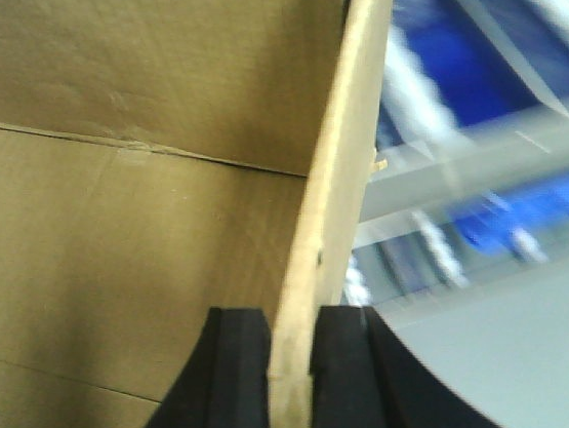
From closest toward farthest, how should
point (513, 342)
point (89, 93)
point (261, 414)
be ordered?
point (261, 414) < point (89, 93) < point (513, 342)

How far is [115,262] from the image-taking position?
1.030 ft

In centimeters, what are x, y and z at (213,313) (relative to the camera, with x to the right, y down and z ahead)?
(-1.5, 2.1, 10.6)

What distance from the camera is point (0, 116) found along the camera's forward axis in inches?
13.95

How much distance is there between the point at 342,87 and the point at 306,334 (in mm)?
61

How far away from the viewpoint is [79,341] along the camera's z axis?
299 mm

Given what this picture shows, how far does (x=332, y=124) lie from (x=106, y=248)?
0.241 meters

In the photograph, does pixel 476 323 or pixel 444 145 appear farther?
pixel 476 323

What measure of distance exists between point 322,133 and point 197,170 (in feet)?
0.726

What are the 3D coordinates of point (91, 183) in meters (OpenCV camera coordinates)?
(-0.129, -0.021, 0.339)

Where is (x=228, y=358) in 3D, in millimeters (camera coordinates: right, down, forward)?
(-10, 26, 91)

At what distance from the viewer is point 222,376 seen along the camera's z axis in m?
0.087

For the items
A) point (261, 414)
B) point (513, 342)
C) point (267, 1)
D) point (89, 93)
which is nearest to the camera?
point (261, 414)

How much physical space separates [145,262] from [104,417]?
0.290 ft

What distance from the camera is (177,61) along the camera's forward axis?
253 millimetres

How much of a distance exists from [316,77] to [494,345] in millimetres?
943

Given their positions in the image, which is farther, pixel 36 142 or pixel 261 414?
pixel 36 142

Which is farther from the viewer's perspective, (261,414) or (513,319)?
(513,319)

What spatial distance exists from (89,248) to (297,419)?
0.267 m

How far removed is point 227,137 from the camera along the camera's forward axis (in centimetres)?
30.1

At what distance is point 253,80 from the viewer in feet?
0.837

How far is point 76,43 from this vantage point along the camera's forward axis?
0.849 ft

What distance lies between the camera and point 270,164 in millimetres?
321
